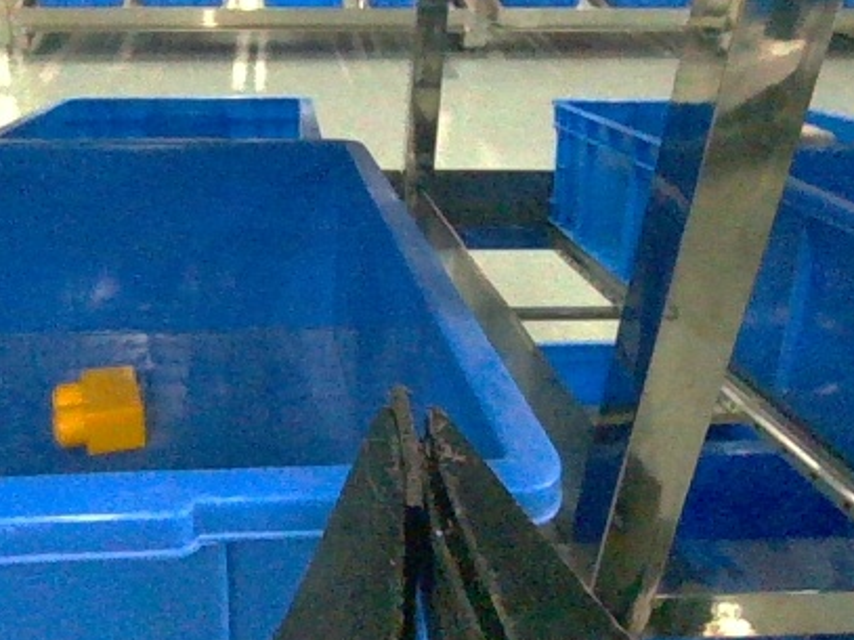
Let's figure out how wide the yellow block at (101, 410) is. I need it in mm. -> 60mm
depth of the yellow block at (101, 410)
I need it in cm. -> 55.7cm
